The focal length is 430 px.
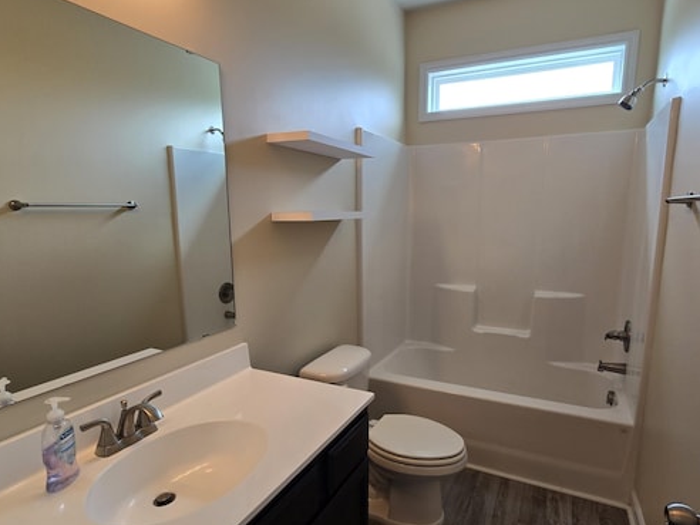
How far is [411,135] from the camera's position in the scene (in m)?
3.16

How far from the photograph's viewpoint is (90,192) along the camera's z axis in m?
1.14

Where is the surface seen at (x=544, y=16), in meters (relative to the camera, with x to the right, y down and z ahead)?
(1.20, -1.50, 2.69)

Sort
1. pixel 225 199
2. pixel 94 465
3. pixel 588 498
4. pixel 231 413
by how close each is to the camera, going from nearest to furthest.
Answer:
pixel 94 465
pixel 231 413
pixel 225 199
pixel 588 498

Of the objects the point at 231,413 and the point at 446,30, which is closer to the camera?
the point at 231,413

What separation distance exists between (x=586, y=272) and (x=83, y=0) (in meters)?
2.77

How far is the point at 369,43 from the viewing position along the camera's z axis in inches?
99.0

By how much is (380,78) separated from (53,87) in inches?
77.2

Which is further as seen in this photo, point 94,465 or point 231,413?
point 231,413

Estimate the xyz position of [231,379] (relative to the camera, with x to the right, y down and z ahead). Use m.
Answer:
(-0.42, 0.41, 1.52)

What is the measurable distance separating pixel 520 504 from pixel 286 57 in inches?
90.3

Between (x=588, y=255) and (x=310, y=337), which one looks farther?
(x=588, y=255)

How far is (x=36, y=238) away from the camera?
103cm

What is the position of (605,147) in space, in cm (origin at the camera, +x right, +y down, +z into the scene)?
(156, -69, 260)

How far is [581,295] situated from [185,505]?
2557 mm

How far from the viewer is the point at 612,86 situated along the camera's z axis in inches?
103

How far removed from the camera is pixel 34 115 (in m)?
1.03

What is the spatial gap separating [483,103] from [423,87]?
429 millimetres

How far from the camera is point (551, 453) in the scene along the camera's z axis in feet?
6.87

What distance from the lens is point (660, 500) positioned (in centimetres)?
149

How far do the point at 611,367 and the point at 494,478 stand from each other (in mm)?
886

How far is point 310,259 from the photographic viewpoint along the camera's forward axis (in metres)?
2.02

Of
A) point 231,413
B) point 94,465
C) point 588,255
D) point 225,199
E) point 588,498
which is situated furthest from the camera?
point 588,255
